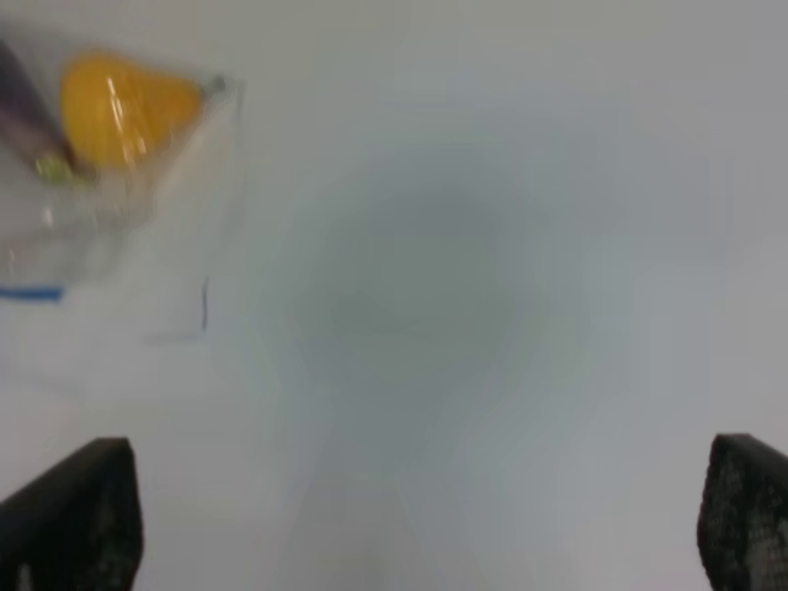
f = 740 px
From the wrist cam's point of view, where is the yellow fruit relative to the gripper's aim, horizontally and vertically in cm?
17.8 centimetres left / 1.0 centimetres up.
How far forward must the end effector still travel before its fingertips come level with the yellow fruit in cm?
36.7 centimetres.
